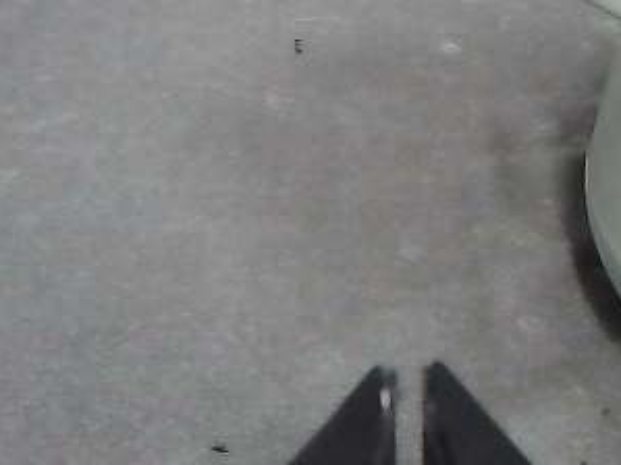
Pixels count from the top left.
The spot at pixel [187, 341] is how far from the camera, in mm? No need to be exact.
302
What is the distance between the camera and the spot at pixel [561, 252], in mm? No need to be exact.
343
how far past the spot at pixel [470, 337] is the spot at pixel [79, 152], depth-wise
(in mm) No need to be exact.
78
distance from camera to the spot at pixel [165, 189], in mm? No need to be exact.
365
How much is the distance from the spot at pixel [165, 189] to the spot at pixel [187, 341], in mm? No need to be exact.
83
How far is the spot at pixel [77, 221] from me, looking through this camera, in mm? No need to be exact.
349
